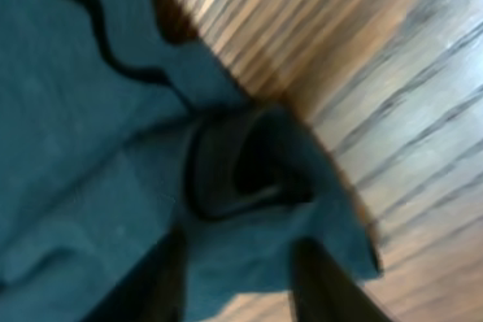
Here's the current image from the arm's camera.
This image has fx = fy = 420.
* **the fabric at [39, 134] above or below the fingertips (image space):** Above
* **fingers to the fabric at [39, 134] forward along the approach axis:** 5 cm
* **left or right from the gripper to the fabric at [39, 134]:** Left
